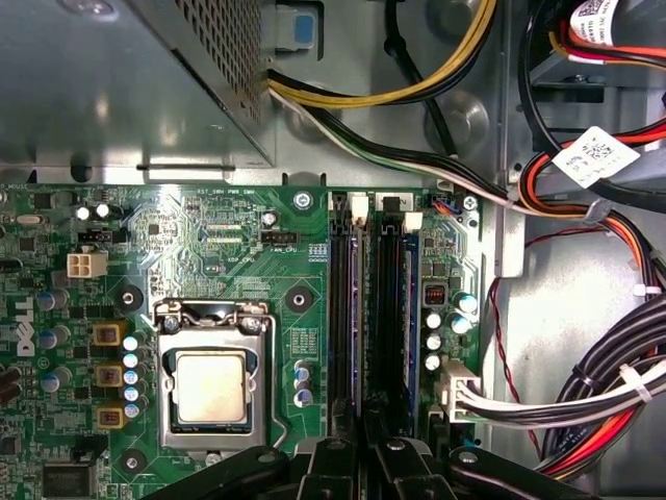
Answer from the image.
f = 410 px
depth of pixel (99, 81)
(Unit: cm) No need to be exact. Close to 8 cm.
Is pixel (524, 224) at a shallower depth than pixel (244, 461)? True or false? false
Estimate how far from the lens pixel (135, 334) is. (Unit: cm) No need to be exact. 18 cm, roughly.
